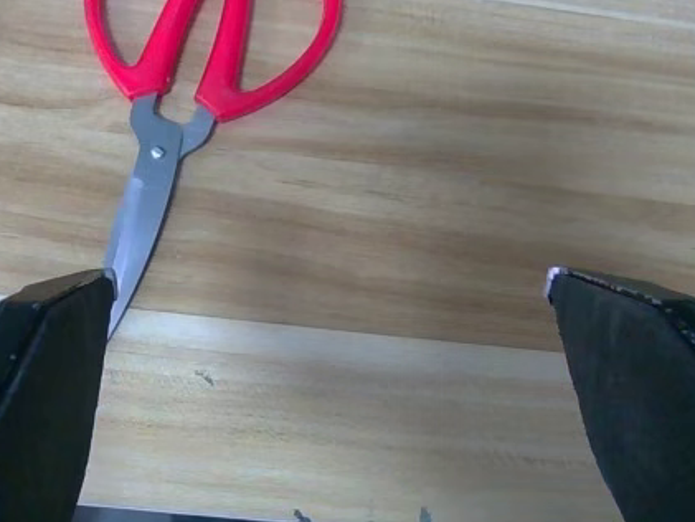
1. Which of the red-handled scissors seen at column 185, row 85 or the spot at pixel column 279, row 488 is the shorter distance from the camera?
Going with the spot at pixel column 279, row 488.
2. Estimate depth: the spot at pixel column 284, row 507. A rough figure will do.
Depth: 17 centimeters.
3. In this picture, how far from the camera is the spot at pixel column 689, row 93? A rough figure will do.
It's 24 centimeters away.
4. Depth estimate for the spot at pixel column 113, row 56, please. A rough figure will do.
20 centimeters from the camera.
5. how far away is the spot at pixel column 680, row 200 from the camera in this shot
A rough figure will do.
That's 23 centimeters.
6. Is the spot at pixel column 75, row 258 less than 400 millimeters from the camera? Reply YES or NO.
YES
